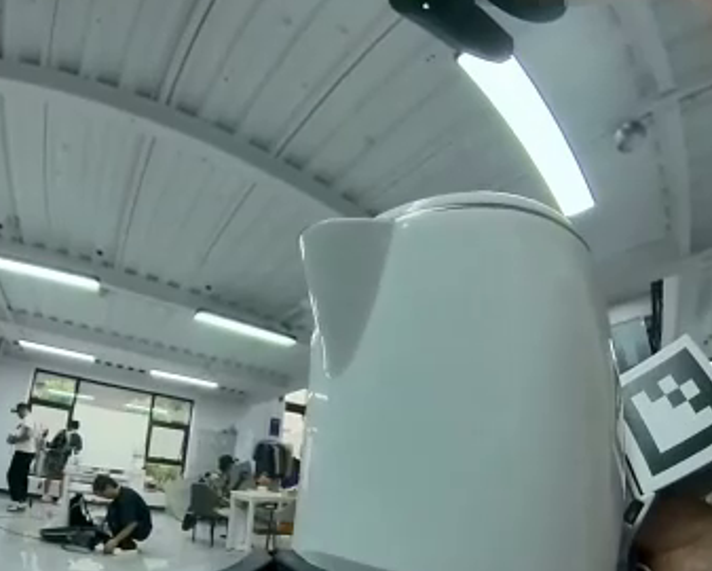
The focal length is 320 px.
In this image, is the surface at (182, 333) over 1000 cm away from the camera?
no
